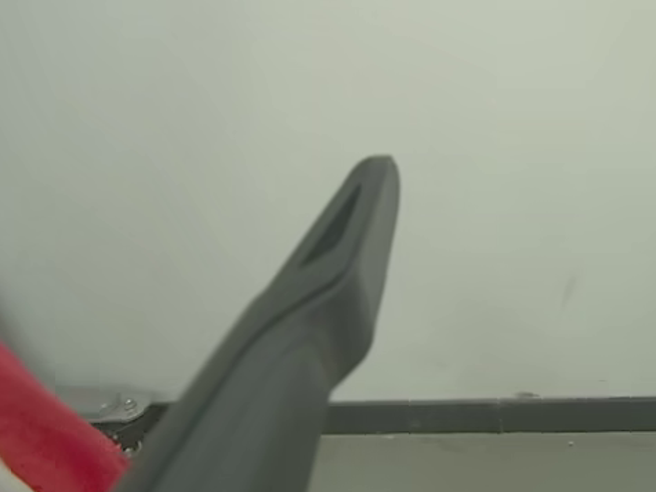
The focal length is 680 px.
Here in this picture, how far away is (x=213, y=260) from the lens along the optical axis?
860mm

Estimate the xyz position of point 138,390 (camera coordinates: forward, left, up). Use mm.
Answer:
(1014, 238, -185)

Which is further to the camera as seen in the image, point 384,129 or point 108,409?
point 108,409

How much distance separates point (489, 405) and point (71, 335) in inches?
21.62

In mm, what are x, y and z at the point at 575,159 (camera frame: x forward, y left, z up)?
(630, -236, 80)

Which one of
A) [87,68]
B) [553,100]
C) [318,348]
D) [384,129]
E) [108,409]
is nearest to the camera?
[318,348]

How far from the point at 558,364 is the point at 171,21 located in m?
0.551

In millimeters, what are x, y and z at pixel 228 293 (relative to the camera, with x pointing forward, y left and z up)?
(878, 112, -54)

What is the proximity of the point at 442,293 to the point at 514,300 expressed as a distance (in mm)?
80

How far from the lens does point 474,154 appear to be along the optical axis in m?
0.668

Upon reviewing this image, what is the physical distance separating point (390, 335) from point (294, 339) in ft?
2.453

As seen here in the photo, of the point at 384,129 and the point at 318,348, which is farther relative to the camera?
the point at 384,129

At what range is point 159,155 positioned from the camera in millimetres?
811

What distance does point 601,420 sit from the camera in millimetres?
771

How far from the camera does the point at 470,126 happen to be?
2.146 ft

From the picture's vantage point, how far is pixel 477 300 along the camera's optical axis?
0.757 metres

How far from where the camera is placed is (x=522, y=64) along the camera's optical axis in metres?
0.602

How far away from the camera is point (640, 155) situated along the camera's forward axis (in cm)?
60.2

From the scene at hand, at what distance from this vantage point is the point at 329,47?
2.194 feet

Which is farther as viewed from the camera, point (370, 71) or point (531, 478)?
point (531, 478)

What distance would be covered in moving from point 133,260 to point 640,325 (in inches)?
23.42

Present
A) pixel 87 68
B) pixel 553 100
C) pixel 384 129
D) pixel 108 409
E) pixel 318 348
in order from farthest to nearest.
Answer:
1. pixel 108 409
2. pixel 87 68
3. pixel 384 129
4. pixel 553 100
5. pixel 318 348

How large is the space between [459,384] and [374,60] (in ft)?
1.312
